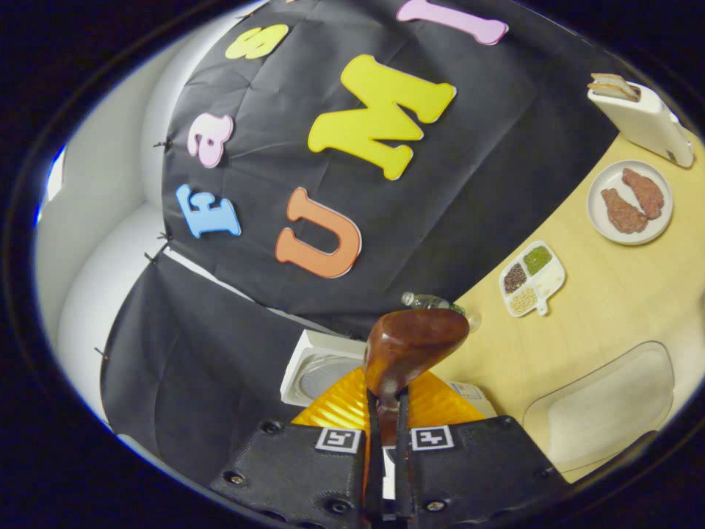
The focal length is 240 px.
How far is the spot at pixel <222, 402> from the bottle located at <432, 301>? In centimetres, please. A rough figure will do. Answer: ~113 centimetres
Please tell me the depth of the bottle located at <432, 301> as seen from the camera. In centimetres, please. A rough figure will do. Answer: ~51 centimetres
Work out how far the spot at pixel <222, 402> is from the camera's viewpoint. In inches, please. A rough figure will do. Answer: ~33 inches
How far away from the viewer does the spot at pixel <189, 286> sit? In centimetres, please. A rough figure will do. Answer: ~91 centimetres
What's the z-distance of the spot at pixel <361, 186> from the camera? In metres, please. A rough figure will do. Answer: ~0.65 metres
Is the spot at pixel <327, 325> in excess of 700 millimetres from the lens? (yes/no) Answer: Yes
